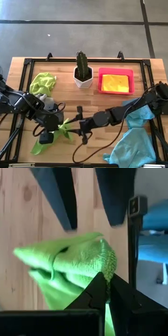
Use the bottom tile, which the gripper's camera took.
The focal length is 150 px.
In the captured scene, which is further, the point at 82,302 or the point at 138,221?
the point at 138,221

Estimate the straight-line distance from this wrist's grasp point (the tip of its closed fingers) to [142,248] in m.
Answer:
0.587

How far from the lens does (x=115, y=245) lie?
39.1 centimetres

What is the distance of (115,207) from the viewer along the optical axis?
0.105 metres

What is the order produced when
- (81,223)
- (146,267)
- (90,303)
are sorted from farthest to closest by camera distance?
1. (146,267)
2. (81,223)
3. (90,303)

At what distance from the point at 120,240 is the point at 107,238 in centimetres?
3.7

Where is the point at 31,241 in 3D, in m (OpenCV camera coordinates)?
(-0.118, -0.024, 0.349)

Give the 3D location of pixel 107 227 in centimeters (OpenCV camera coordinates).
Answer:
(6.1, -6.3, 38.9)

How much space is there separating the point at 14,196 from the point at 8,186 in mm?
26

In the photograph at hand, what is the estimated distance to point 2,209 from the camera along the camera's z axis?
13.39 inches

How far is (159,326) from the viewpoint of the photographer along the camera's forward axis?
38 mm

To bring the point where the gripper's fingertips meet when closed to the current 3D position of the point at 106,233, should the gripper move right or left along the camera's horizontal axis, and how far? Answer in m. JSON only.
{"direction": "right", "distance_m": 0.041}

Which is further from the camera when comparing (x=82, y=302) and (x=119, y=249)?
(x=119, y=249)

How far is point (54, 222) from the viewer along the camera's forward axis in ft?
1.188

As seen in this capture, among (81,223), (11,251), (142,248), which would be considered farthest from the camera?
(142,248)

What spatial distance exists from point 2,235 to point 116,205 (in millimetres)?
307

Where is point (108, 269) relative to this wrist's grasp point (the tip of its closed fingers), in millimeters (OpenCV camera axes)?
(0, -8, -3)

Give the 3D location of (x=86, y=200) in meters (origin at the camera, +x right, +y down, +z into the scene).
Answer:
(0.007, -0.128, 0.381)

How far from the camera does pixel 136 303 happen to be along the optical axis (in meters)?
0.061

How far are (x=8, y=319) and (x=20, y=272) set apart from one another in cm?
33.0

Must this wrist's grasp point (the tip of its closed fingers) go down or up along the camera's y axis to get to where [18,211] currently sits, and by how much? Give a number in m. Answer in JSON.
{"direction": "up", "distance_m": 0.110}

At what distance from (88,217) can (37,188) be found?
13.5cm

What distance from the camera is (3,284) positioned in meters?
0.333

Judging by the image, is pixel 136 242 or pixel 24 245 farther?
pixel 136 242

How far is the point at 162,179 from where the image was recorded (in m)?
1.343

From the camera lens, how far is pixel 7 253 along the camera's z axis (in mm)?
338

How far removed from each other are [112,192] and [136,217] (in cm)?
29.4
